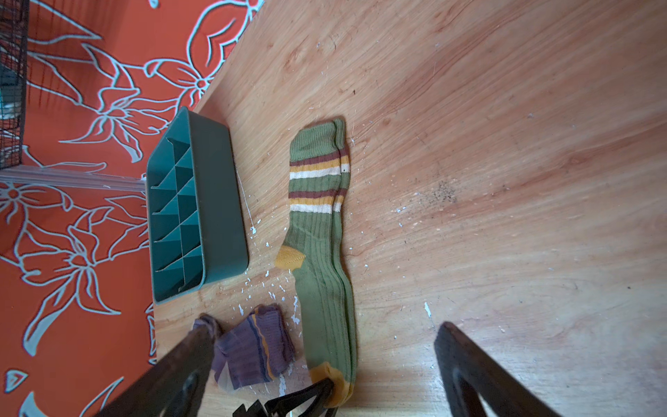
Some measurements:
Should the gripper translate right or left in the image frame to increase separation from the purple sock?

right

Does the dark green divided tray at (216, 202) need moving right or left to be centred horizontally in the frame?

right

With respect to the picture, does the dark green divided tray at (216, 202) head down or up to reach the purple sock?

down

